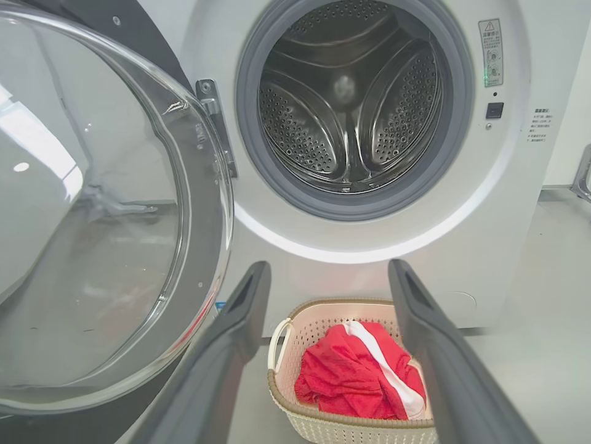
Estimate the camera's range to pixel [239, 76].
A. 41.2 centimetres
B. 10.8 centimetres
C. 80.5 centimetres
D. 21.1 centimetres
A
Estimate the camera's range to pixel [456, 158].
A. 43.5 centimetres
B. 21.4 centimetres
A
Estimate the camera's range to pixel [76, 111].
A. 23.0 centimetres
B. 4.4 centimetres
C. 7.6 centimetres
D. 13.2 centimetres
A
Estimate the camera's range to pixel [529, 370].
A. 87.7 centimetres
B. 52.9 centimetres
B
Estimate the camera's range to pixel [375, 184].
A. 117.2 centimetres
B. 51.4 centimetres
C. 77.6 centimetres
B
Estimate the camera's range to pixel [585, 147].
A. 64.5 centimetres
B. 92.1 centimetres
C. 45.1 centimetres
B
